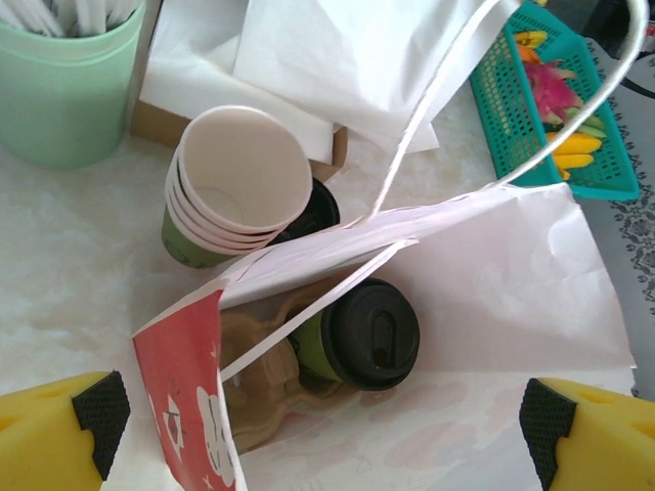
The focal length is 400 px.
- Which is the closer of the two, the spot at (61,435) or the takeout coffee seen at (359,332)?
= spot at (61,435)
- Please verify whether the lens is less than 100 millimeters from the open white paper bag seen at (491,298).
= No
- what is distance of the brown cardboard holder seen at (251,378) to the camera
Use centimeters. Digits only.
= 34.5
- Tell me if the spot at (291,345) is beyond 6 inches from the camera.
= Yes
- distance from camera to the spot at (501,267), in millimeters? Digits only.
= 269
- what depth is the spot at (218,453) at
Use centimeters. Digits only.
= 16.5
